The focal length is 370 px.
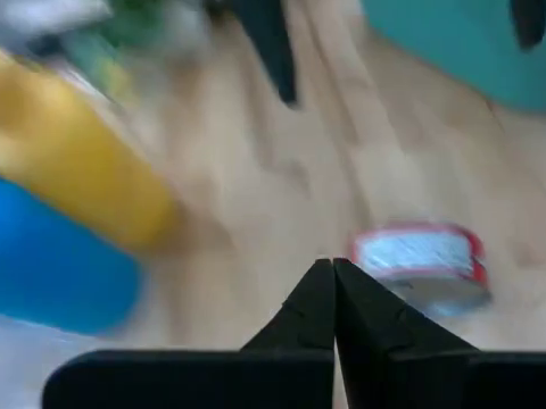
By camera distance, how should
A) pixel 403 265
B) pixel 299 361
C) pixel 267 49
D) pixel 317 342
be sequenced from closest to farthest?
pixel 299 361 < pixel 317 342 < pixel 267 49 < pixel 403 265

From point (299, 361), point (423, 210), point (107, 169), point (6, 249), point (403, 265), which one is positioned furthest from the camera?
point (423, 210)

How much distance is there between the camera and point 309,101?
1.215 feet

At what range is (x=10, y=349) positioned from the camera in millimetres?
317

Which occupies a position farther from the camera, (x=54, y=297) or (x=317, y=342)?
(x=54, y=297)

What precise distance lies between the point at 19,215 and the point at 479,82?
1.167 feet

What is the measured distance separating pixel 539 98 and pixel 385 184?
0.465ft

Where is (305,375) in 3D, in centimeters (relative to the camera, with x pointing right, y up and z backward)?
(0.3, -1.6, -3.5)

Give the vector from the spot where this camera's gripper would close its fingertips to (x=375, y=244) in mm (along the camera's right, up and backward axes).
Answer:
(38, -2, -91)

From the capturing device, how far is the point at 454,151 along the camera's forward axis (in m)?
0.301

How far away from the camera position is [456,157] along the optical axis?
0.297 m

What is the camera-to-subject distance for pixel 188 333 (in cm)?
28.4

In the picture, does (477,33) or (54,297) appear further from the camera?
(477,33)

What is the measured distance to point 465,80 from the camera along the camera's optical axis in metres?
0.326

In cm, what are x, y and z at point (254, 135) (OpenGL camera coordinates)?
(-1.8, 6.8, -36.7)

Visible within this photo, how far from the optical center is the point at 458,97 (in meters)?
0.326

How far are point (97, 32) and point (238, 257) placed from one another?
0.285m

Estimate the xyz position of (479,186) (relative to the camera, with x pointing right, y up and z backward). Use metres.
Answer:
(0.164, 0.014, -0.279)

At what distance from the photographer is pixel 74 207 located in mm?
256

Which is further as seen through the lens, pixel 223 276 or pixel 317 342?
pixel 223 276

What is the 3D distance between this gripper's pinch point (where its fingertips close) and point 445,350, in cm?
5.4

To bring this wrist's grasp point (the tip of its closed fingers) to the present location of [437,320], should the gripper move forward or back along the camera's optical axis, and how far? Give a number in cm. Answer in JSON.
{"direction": "forward", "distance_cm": 13.4}

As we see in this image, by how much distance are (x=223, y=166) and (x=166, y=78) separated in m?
0.164

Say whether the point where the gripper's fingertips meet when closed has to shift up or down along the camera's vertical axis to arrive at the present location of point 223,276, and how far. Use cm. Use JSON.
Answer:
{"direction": "down", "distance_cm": 3.8}

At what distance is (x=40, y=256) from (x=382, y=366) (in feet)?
0.736

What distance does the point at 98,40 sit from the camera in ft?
1.255

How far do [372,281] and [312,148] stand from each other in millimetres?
264
